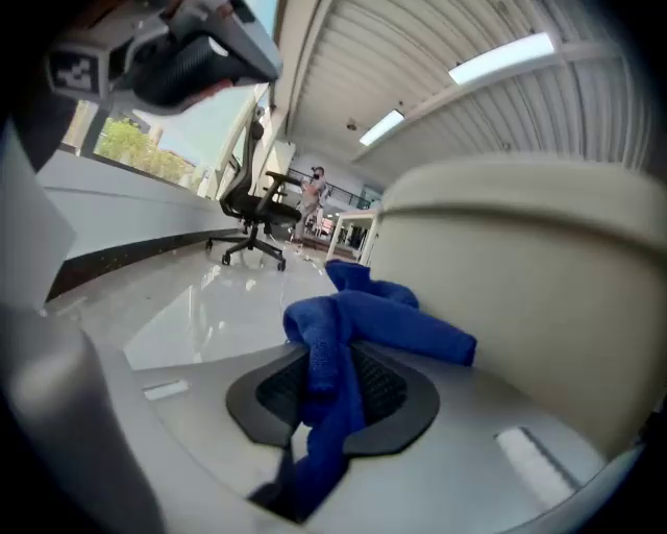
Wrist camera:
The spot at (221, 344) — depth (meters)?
I'd say 0.319 meters.

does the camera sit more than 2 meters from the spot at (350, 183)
yes

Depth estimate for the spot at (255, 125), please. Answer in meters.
The camera is 0.855 meters from the spot at (255, 125).

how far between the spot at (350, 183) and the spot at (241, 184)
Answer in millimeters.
About 4337 millimeters.

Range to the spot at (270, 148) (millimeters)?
Roughly 2372 millimeters.

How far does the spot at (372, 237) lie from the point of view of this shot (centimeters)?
About 143.2 centimeters.

